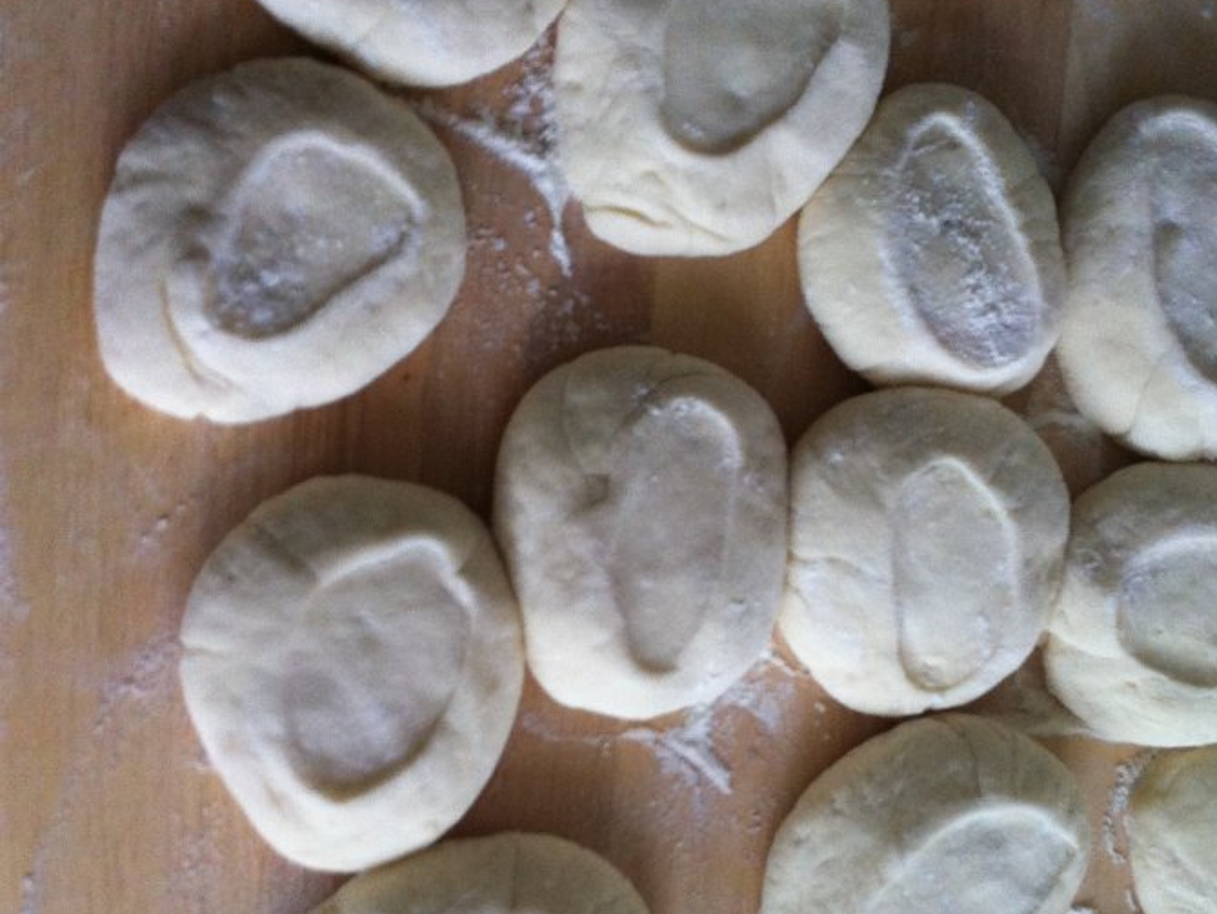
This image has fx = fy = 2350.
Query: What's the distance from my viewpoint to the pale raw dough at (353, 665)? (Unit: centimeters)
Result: 47.1
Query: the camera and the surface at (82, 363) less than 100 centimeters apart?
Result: Yes.
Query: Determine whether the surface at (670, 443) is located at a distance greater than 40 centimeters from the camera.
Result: Yes.
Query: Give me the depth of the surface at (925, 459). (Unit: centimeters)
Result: 49.5
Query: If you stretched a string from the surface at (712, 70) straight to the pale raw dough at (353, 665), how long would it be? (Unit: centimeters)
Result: 14.2
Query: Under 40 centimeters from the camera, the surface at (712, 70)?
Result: No.
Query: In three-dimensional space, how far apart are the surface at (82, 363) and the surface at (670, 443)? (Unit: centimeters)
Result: 11.9
